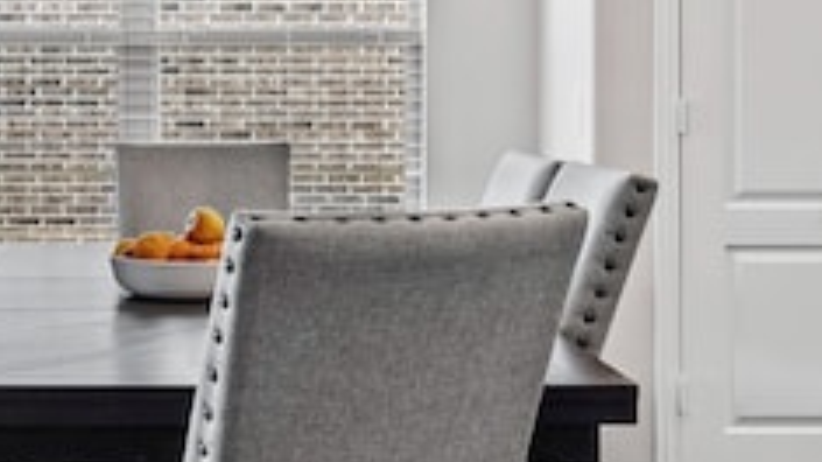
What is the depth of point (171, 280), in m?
2.672
